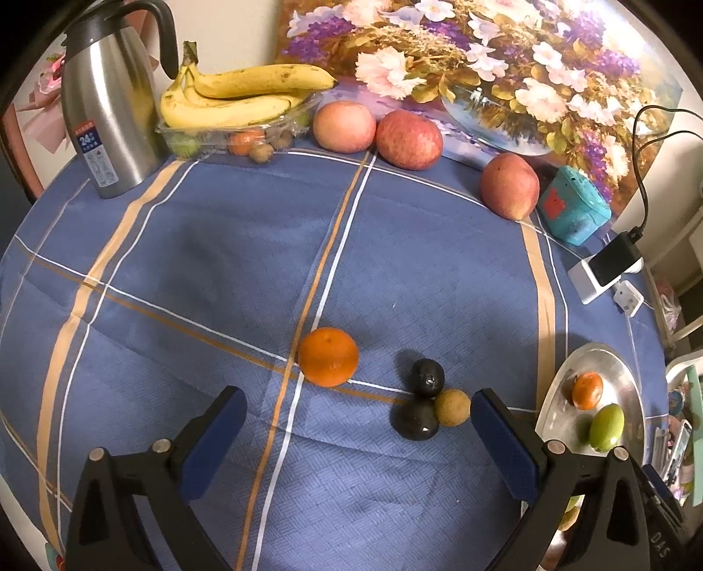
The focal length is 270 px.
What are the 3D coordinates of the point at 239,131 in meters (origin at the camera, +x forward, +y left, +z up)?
(0.221, 0.123, 0.187)

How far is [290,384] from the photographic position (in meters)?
0.17

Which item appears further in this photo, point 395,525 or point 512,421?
point 395,525

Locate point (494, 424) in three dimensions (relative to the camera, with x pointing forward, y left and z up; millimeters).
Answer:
(85, -52, -43)

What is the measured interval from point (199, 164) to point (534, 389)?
417 mm

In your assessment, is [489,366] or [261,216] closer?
[489,366]

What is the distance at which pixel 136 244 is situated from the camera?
19.0 centimetres

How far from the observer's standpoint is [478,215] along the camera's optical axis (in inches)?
10.37

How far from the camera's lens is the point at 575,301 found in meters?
0.24

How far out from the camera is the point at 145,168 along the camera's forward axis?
0.22 m

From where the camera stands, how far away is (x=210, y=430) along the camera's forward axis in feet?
0.24

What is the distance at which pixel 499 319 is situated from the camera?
20.8cm

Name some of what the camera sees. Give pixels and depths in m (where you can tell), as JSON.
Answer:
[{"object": "steel kettle", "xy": [106, 110]}, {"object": "small brown fruit", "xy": [453, 407], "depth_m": 0.154}, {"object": "teal box", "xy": [574, 207], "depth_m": 0.237}, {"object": "floral painting", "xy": [483, 66]}, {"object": "tangerine", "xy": [328, 357], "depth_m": 0.151}]

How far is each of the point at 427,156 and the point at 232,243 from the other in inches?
8.69

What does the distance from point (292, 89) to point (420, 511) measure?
39.7cm

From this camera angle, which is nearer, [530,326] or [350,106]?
[530,326]

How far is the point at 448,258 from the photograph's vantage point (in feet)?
0.75

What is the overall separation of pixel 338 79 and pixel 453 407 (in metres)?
0.38
